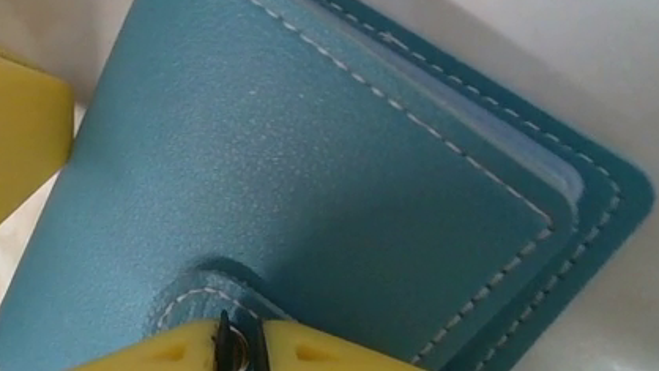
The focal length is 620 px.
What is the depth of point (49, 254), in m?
0.115
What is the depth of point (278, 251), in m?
0.092
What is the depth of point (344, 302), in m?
0.088
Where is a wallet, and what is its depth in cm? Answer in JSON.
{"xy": [289, 157], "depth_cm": 8.9}
